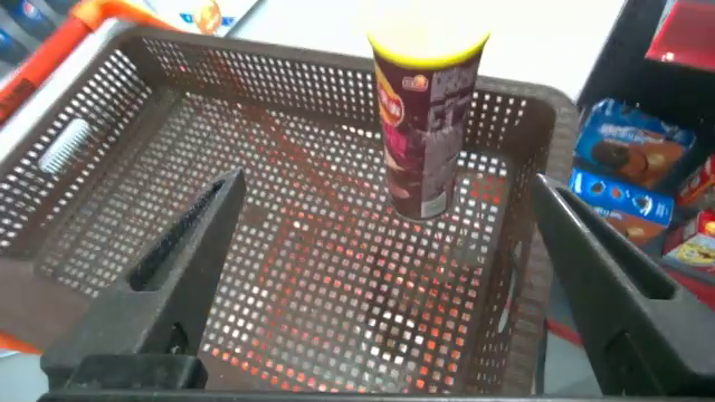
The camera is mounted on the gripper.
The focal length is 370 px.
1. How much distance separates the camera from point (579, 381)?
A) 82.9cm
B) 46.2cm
A
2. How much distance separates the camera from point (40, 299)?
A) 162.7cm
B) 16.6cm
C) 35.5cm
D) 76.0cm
C
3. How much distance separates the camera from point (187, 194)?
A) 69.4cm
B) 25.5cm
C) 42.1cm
C
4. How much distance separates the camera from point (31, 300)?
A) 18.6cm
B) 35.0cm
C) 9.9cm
B
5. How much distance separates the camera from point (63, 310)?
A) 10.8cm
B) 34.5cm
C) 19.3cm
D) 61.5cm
B
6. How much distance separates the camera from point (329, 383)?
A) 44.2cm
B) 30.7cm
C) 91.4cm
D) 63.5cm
B
